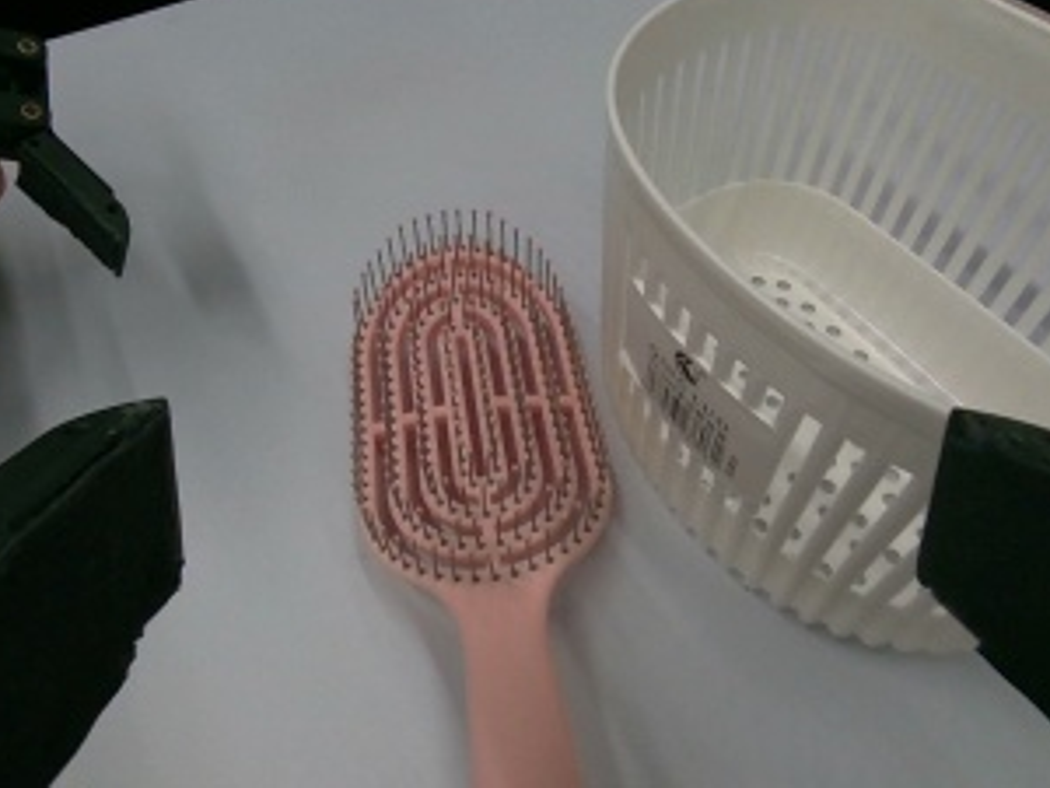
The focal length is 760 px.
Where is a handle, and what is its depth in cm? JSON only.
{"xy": [519, 740], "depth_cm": 16.1}
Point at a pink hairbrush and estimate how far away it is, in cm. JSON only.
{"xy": [481, 453], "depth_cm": 21.7}
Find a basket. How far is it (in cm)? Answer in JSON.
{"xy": [908, 239], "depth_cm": 22.5}
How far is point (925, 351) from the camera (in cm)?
22.8
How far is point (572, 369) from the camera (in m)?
0.236
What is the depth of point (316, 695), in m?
0.193
